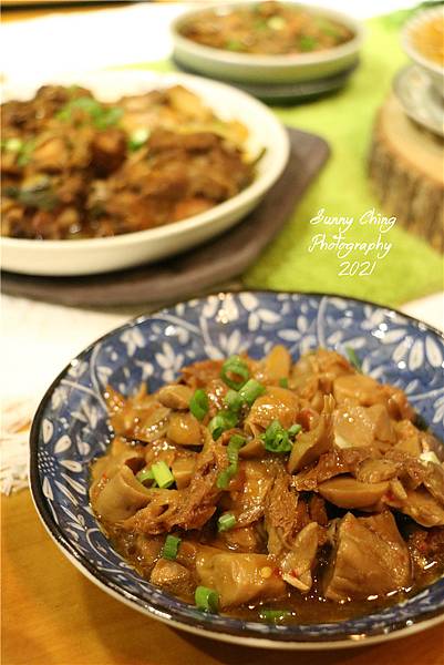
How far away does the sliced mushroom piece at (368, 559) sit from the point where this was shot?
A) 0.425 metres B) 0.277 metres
A)
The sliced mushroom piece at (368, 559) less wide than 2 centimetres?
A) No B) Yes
A)
